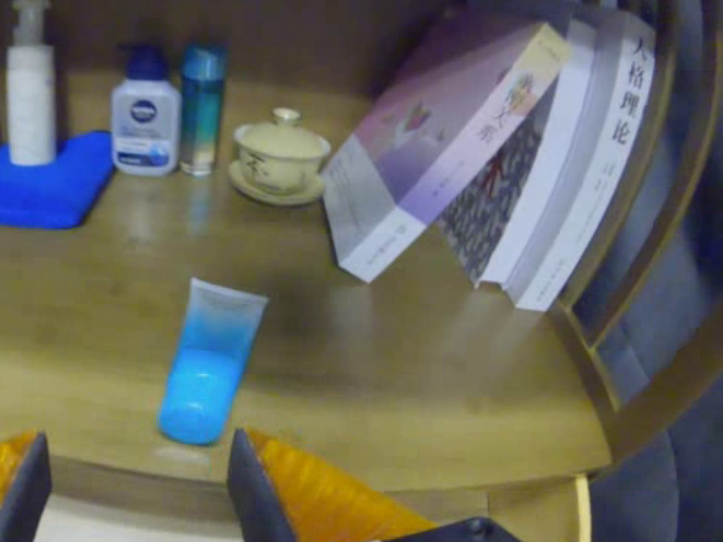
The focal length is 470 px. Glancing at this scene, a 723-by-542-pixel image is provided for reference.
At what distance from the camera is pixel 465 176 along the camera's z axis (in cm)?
28.4

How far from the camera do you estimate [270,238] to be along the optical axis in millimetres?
340

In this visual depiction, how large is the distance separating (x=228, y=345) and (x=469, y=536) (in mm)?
142

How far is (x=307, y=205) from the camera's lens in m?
0.40

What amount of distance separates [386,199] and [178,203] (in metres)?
0.17

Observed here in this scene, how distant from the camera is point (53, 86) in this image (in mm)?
306

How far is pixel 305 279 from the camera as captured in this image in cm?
31.1

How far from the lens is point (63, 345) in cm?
19.8

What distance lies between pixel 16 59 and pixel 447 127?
0.34 meters

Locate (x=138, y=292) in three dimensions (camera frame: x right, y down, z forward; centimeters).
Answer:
(-12.8, 1.5, 25.0)

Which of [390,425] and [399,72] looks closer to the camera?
[390,425]

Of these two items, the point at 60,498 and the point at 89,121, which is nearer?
the point at 60,498

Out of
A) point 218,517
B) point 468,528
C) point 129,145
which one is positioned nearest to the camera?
point 468,528

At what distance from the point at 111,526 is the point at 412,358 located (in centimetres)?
21.2

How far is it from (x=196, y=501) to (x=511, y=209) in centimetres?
31.4

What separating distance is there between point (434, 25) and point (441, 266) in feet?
0.78

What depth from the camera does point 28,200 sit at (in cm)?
26.8

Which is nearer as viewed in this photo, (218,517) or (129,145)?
(218,517)

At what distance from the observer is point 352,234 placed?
0.33 m

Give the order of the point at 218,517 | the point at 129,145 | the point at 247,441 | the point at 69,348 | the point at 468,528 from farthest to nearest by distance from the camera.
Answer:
the point at 129,145 > the point at 218,517 > the point at 69,348 > the point at 247,441 > the point at 468,528

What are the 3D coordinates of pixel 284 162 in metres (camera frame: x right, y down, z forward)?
(-0.057, -0.095, 0.354)

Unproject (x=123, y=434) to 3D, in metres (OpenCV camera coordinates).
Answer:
(-0.095, 0.084, 0.173)

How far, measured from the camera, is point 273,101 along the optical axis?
0.40m
